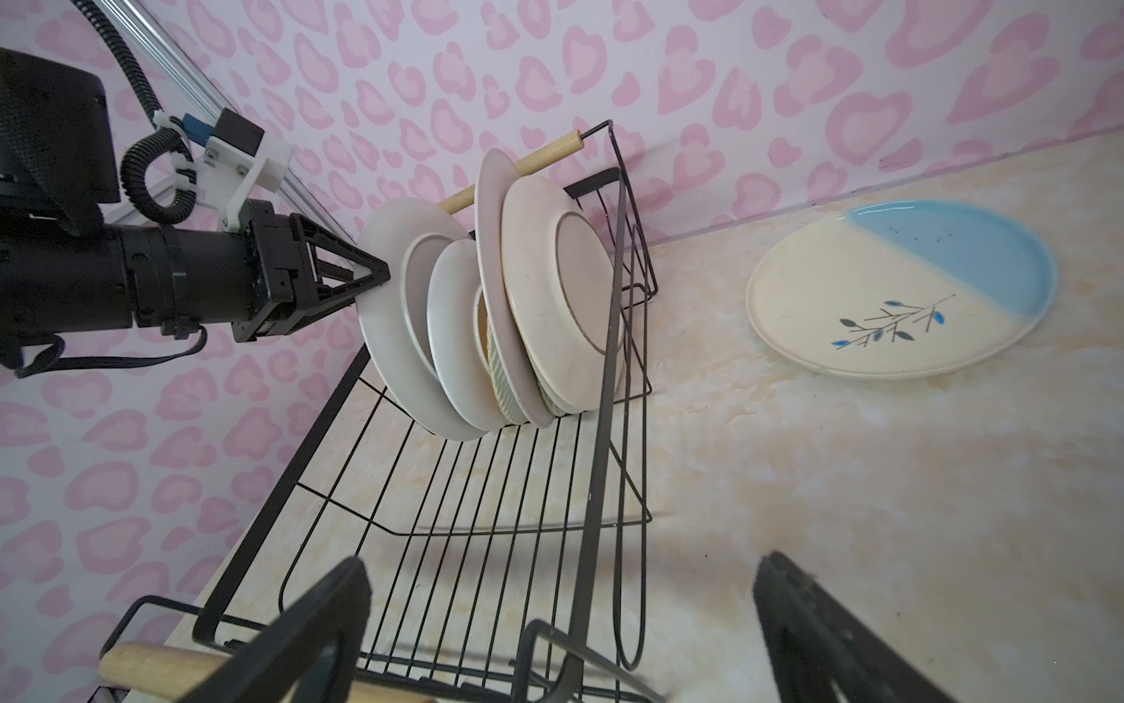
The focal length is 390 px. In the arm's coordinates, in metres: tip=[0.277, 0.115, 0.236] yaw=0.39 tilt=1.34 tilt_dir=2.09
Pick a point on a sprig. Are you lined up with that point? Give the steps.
Sprig: pixel (895, 320)
Going straight down, the gripper lands: below the picture
Offset right in the picture ≈ 0.202 m
Offset up in the picture ≈ 0.220 m
Picture right, in the arm's axes = (cos(yaw), sin(yaw)) = (cos(0.39), sin(0.39)) = (0.925, 0.380)
Picture up, in the arm's axes = (-sin(yaw), cos(yaw)) = (-0.380, 0.925)
Move = offset right × picture right + offset up × picture up = 0.202 × (0.925, 0.380) + 0.220 × (-0.380, 0.925) = (0.103, 0.280) m
New position = tip + move = (0.277, 0.115) + (0.103, 0.280) = (0.380, 0.395) m
Length of the move = √(0.103² + 0.280²) = 0.298 m
Lined up (within 0.02 m)? 0.298 ≥ 0.02, so no
